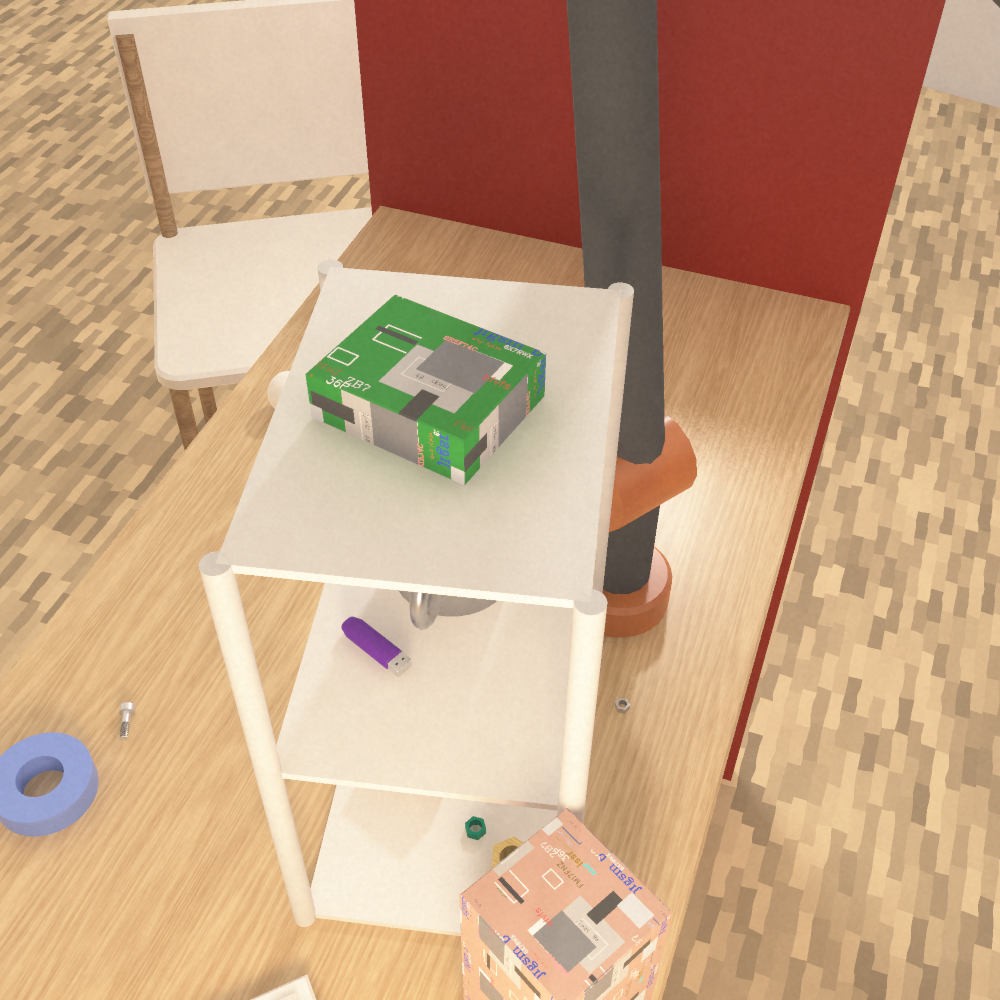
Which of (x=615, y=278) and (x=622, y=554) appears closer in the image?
(x=615, y=278)

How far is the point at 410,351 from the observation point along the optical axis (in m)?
0.573

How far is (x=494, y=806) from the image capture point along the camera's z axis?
32.18 inches

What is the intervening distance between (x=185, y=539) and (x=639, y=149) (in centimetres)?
51.6

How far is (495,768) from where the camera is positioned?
643mm

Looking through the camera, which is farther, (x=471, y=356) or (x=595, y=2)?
(x=595, y=2)

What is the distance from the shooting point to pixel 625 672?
901 mm

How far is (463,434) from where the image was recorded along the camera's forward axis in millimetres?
533

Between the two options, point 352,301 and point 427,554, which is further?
point 352,301

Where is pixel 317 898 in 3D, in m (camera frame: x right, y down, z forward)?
(-0.118, 0.257, 0.771)

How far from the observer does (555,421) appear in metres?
0.582

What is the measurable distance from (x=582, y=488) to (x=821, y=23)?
2.220 ft

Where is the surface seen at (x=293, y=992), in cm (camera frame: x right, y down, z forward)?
(-12.4, 29.6, 72.1)

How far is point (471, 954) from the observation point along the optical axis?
61.6cm

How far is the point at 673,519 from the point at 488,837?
334 mm

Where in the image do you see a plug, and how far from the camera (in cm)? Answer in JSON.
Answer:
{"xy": [376, 645], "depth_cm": 68.7}

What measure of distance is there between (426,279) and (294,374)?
0.338 feet

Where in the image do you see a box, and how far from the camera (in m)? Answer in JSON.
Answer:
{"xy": [427, 387], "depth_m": 0.555}

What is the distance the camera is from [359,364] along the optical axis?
567 mm
